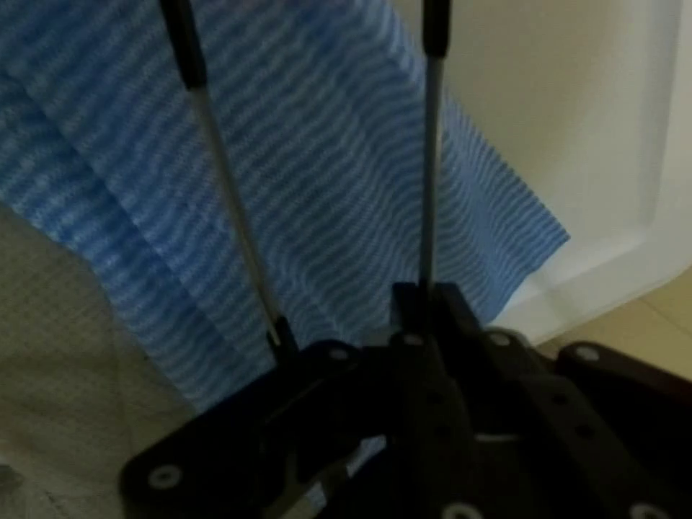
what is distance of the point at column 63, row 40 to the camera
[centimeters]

14 cm

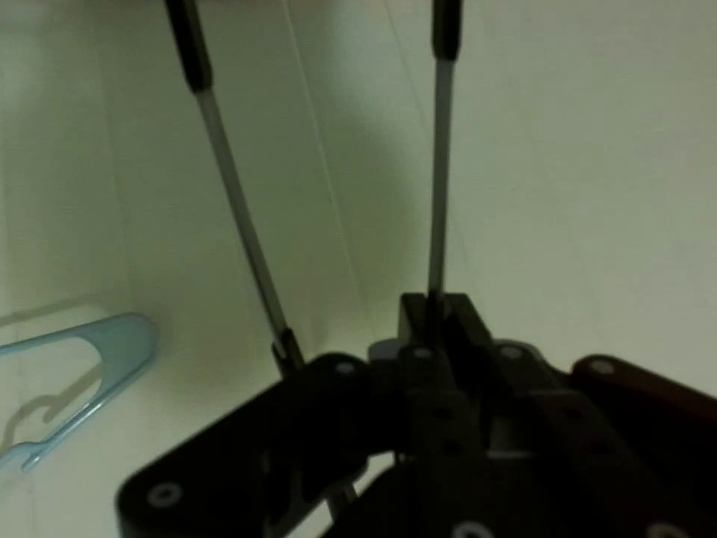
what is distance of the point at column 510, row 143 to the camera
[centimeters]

45 cm

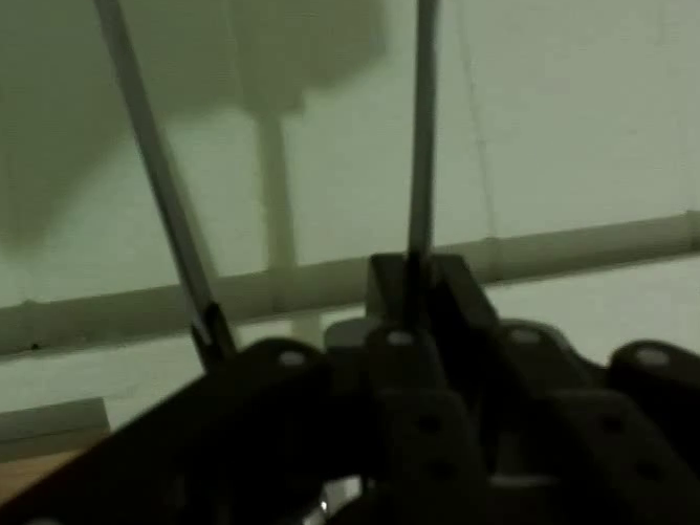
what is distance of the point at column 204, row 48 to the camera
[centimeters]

26 cm

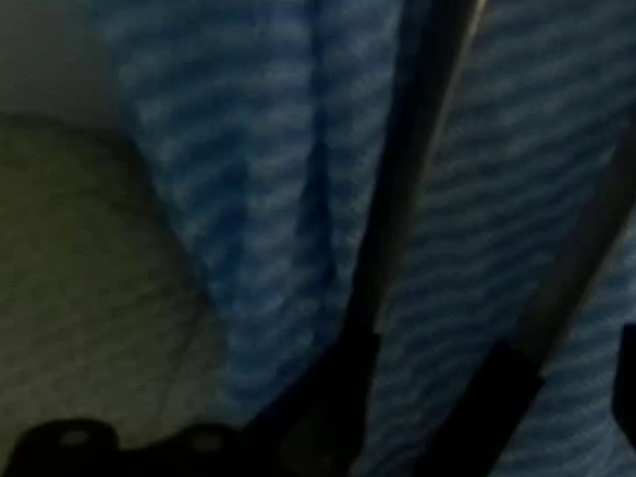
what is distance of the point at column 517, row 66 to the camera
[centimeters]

14 cm

